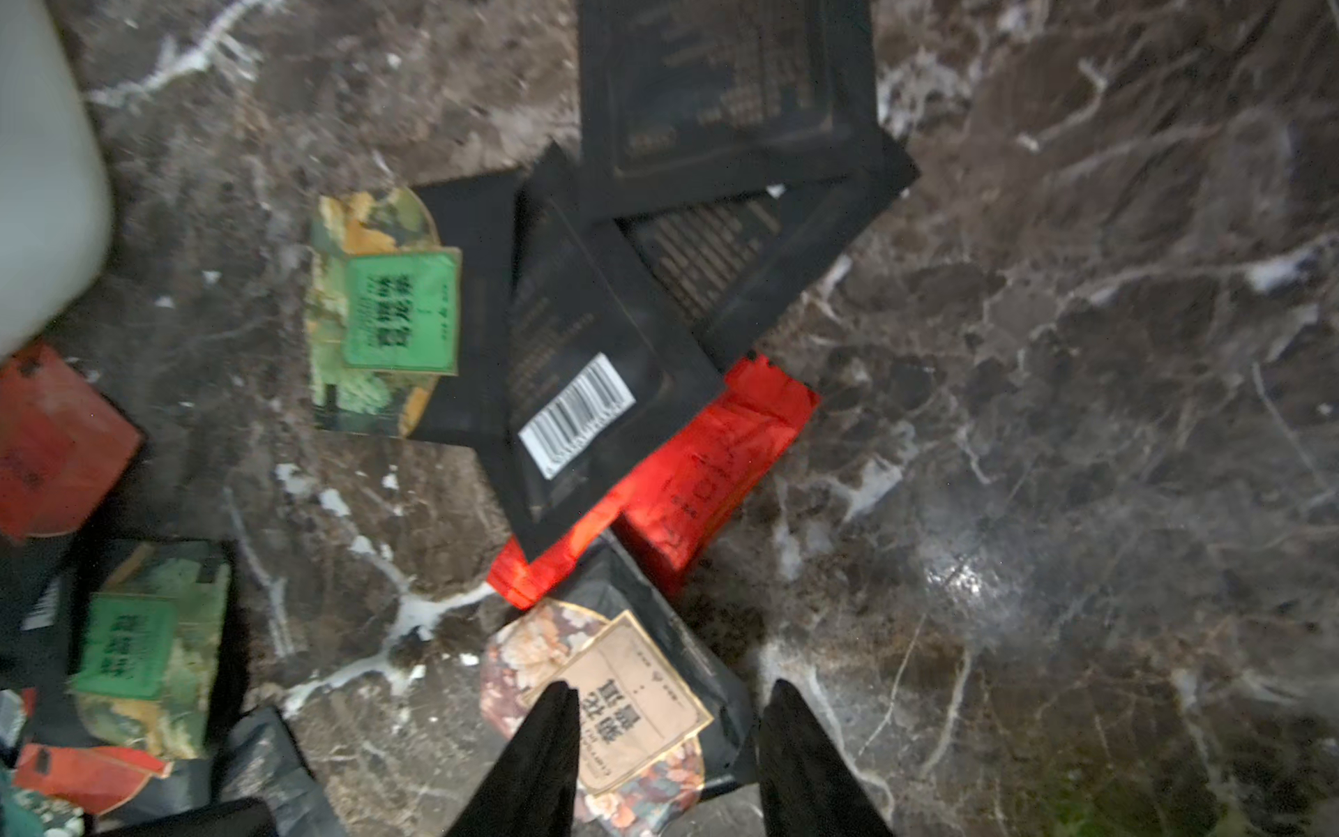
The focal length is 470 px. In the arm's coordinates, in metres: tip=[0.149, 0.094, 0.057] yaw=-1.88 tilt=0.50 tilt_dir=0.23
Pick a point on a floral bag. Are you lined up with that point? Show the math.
Floral bag: at (637, 714)
Where the gripper would land: (709, 597)
Error right in the image ≈ -0.019 m
Error up in the image ≈ -0.031 m
Image right, in the arm's axes = (cos(yaw), sin(yaw)) = (cos(-1.88), sin(-1.88)) = (-0.304, -0.953)
Image up, in the arm's axes = (-sin(yaw), cos(yaw)) = (0.953, -0.304)
Move = error right * image right + error up * image up = -0.019 * (-0.304, -0.953) + (-0.031) * (0.953, -0.304) = (-0.024, 0.028) m
New position = tip + move = (0.149, 0.094) + (-0.024, 0.028) = (0.125, 0.122) m
Length of the move = sqrt((-0.024)^2 + 0.028^2) = 0.037 m
Lined up (within 0.02 m)? 0.037 >= 0.02, so no
